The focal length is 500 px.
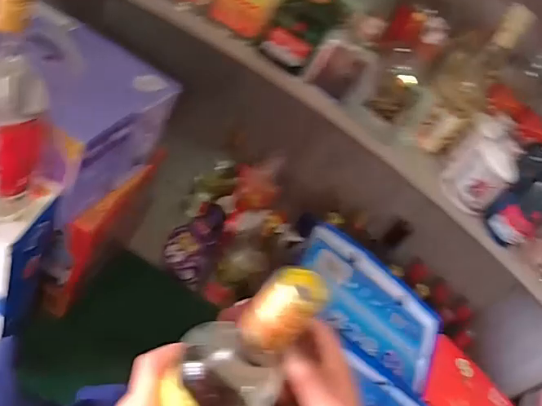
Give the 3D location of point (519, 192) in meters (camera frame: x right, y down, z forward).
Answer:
(0.331, -0.031, 0.605)

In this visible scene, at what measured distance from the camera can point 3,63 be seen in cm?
36.0

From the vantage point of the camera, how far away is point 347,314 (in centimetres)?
62.8

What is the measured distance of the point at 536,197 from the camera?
59.9 cm

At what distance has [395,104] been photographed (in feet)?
1.985

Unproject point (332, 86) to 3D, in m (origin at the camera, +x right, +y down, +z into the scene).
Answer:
(0.083, -0.147, 0.620)

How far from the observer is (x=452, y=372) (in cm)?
63.2

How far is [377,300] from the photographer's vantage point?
0.676 meters

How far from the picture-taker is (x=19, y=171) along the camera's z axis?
0.418 meters

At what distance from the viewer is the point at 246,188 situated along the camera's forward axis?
0.947 m

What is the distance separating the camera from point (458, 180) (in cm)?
62.2

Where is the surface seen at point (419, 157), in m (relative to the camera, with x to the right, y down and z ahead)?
(0.202, -0.068, 0.657)
